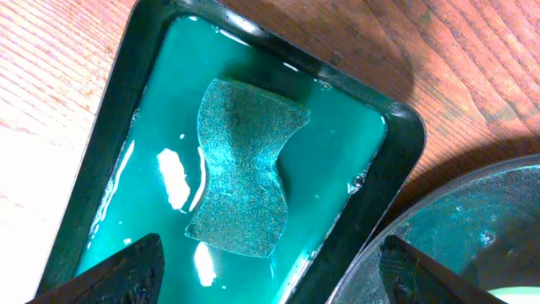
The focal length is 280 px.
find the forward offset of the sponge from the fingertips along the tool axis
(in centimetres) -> 9.1
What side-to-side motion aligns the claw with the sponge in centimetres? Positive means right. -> -1.7
